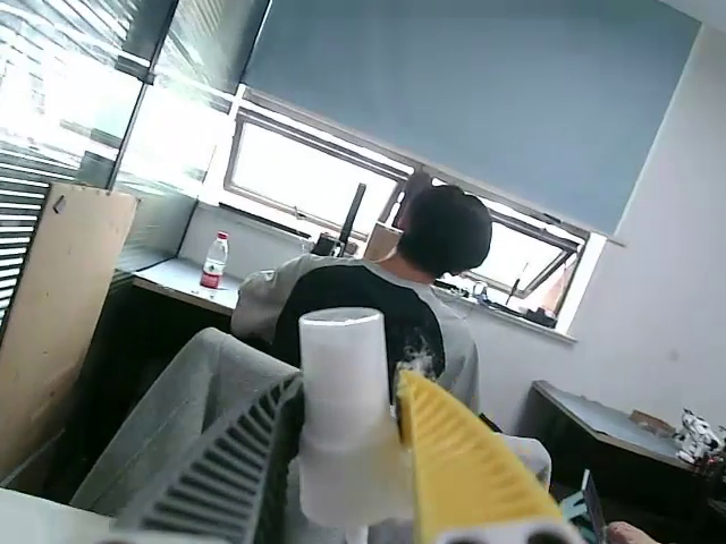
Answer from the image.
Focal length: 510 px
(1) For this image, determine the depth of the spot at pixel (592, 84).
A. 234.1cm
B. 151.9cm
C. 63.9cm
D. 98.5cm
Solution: A
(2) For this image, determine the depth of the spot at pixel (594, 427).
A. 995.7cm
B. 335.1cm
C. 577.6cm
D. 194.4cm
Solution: D
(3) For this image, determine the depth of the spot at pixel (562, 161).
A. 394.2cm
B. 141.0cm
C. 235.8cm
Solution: C
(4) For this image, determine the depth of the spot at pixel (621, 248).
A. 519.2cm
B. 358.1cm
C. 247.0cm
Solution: C
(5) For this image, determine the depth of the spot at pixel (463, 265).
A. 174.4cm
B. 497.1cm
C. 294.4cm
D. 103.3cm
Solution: D
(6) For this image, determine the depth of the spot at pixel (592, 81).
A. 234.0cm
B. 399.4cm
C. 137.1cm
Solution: A
